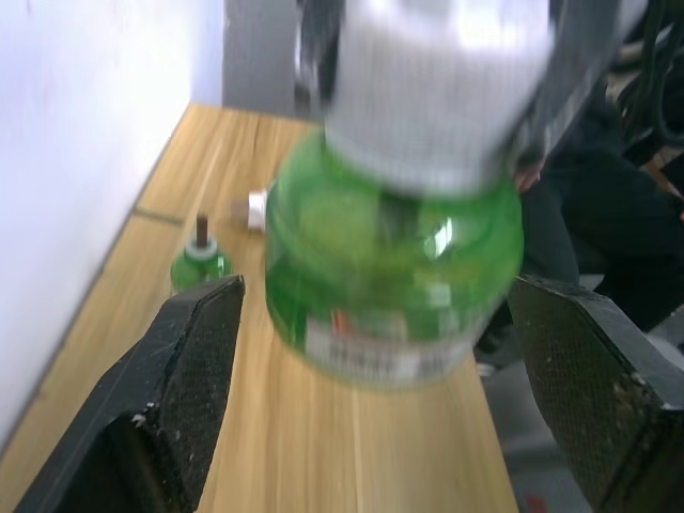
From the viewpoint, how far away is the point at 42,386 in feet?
0.850

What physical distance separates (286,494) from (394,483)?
0.064 metres

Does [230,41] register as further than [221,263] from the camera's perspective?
Yes

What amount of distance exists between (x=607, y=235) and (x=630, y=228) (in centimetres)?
5.0

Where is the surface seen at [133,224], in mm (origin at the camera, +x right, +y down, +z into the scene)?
(-180, -24, 366)

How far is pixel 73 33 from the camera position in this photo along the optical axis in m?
0.259

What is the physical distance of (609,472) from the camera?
6.6cm

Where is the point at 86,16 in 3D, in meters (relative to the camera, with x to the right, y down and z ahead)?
(-0.163, -0.152, 0.270)

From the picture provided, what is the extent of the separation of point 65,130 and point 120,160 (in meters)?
0.082

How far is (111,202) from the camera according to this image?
1.107ft

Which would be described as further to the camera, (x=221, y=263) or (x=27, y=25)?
(x=221, y=263)

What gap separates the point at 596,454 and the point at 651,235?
1.025 m

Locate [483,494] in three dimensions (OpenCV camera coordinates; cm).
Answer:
(8.7, 14.6, 25.3)

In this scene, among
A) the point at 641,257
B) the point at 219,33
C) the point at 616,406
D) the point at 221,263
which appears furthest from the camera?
the point at 641,257

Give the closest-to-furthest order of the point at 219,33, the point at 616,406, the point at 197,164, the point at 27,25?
1. the point at 616,406
2. the point at 27,25
3. the point at 197,164
4. the point at 219,33

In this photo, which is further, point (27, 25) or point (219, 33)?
point (219, 33)

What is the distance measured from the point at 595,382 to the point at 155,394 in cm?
6.9

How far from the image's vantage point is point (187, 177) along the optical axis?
16.73 inches

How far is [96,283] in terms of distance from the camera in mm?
319

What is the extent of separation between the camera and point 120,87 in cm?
32.9

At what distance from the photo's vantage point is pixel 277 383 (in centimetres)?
28.3

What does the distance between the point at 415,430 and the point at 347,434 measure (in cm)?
4.5

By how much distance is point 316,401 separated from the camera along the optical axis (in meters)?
0.278
